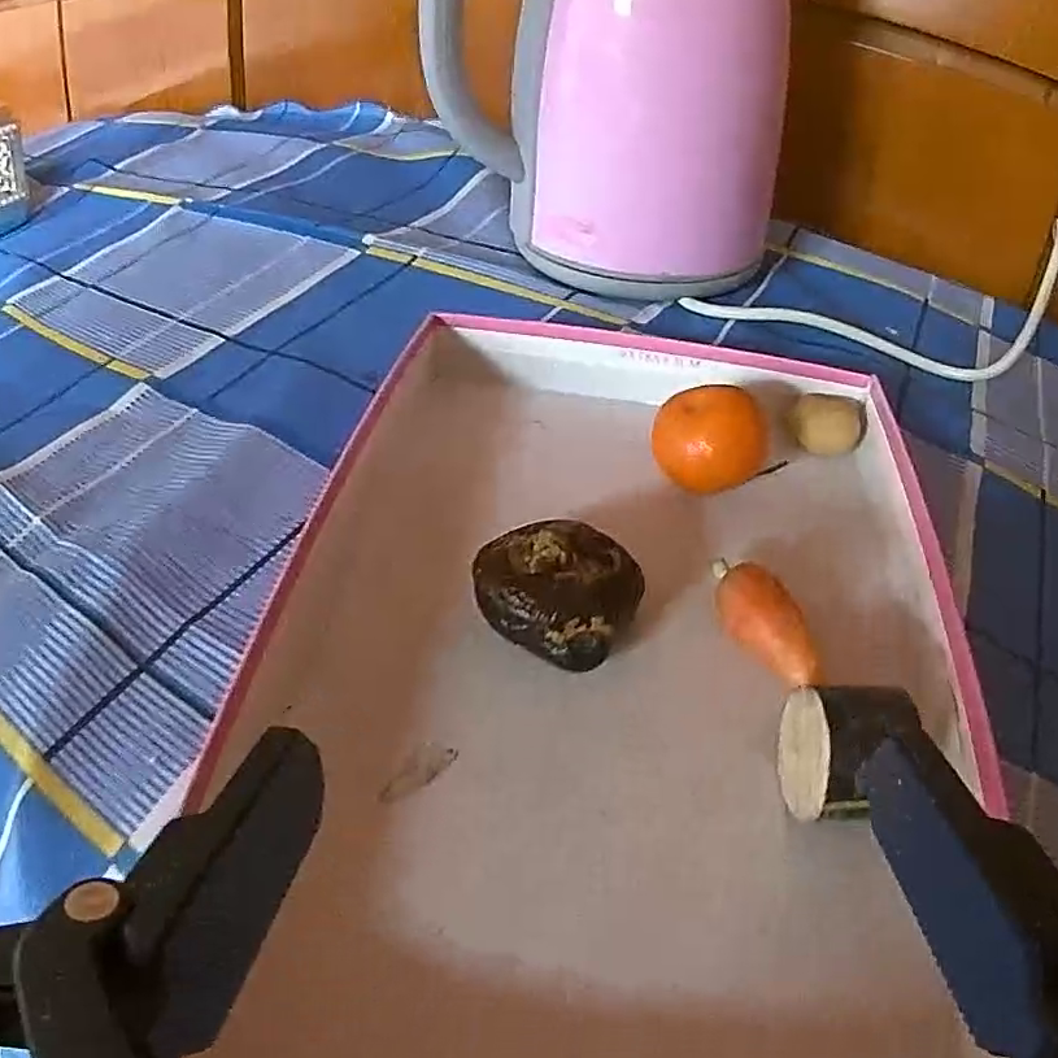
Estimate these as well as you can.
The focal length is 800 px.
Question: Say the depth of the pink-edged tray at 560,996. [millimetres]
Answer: approximately 155 millimetres

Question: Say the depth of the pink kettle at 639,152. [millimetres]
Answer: approximately 357 millimetres

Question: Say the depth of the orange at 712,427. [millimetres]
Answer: approximately 270 millimetres

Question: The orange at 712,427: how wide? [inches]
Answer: approximately 1.6 inches

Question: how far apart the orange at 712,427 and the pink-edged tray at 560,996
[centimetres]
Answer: approximately 18.5 centimetres

